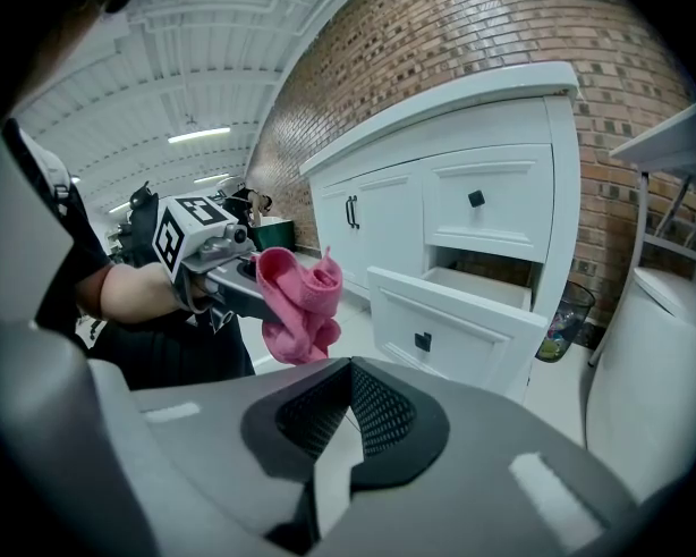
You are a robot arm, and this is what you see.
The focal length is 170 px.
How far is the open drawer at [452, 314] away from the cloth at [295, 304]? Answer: 205 millimeters.
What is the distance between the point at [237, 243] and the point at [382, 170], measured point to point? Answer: 458 millimeters.
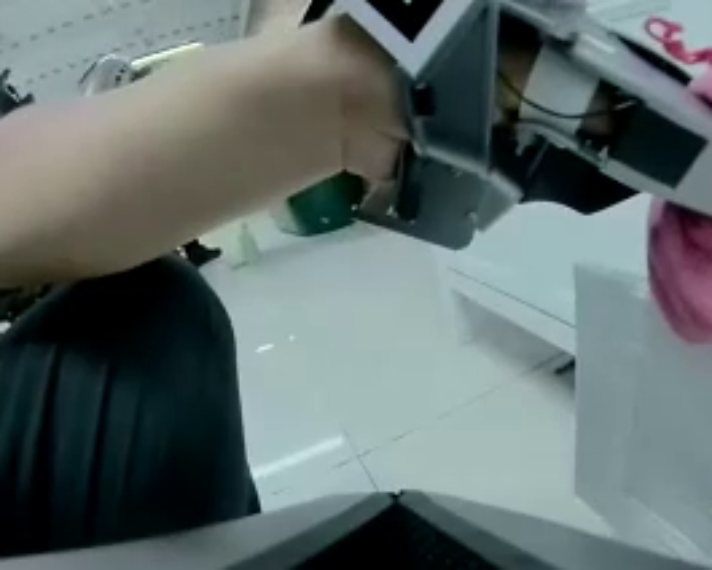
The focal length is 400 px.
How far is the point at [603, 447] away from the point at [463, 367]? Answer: 648 millimeters.
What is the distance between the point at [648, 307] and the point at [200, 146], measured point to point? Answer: 227 millimeters.
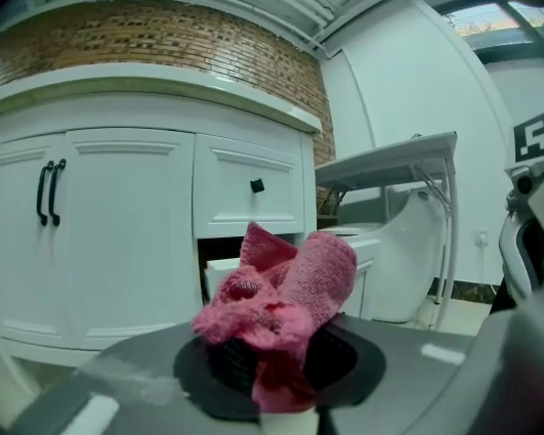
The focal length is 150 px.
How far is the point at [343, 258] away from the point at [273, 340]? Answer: 55 millimeters.
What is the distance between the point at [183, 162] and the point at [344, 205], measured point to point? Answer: 1275 millimeters.
